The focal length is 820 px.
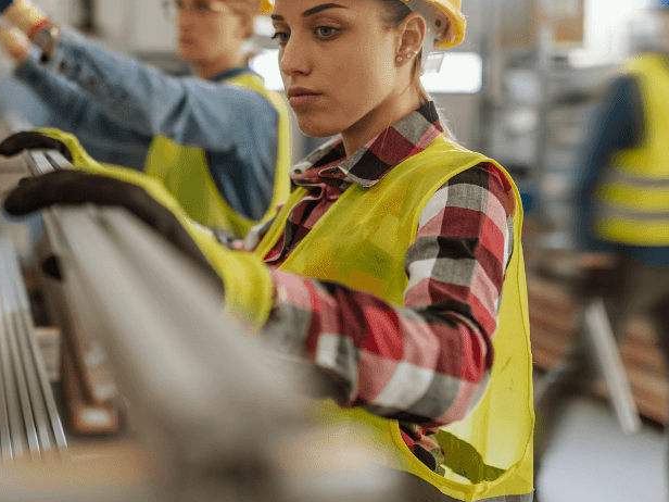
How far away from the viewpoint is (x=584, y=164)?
148 inches

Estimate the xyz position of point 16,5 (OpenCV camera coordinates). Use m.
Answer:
(-0.70, -0.54, 1.73)

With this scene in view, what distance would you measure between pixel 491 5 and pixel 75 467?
11060mm

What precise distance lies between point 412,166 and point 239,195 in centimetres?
131

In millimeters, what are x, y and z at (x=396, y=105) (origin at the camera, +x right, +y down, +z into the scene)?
(100, -237, 1345)

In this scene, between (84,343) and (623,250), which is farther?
(623,250)

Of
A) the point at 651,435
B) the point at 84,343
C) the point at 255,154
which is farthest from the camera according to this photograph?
the point at 651,435

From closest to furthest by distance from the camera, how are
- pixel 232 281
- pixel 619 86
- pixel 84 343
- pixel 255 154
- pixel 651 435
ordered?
pixel 232 281, pixel 84 343, pixel 255 154, pixel 619 86, pixel 651 435

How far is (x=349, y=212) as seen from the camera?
4.15ft

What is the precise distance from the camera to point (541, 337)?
628 centimetres

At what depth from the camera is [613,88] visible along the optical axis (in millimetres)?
3740

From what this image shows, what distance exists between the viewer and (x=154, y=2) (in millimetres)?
9607

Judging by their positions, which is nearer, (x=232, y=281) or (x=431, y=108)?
(x=232, y=281)

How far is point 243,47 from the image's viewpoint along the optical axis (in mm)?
2713

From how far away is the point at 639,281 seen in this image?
3808 millimetres

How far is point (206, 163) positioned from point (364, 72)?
4.08ft

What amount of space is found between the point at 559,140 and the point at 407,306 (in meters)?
7.07

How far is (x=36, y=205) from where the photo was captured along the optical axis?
0.82 meters

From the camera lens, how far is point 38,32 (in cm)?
182

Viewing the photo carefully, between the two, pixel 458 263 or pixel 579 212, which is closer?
pixel 458 263

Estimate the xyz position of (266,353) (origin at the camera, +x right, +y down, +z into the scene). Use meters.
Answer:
(-0.04, 0.06, 0.53)

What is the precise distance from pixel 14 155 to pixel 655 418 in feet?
15.8

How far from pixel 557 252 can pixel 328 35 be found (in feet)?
15.0
